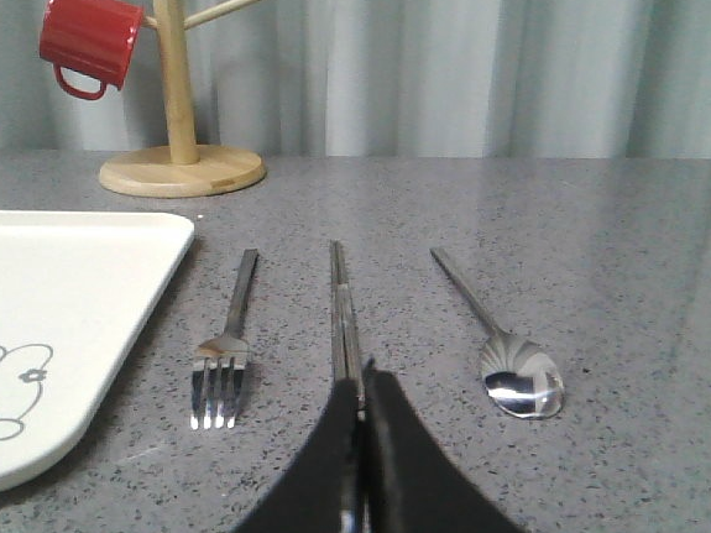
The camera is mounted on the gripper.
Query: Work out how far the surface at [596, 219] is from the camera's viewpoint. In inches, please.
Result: 19.4 inches from the camera.
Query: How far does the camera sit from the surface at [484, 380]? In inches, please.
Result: Close to 11.0 inches.
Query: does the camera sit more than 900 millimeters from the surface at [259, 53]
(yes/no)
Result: no
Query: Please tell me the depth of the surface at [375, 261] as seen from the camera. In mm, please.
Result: It's roughly 408 millimeters from the lens.
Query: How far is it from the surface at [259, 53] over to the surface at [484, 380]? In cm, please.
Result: They're about 46.0 centimeters apart.
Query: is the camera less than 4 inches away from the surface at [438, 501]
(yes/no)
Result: yes
